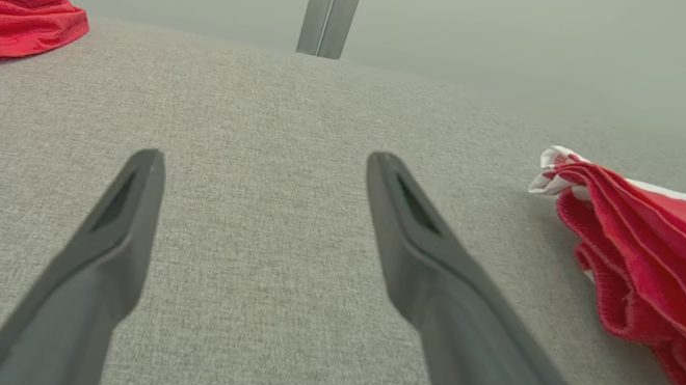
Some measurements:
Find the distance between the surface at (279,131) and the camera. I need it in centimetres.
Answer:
33.5 centimetres
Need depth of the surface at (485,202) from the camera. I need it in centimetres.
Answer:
33.9 centimetres
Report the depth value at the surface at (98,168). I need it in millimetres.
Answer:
256 millimetres
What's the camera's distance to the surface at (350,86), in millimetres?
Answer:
427 millimetres
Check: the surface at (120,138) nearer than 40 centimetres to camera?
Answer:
yes
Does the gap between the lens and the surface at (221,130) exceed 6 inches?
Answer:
yes
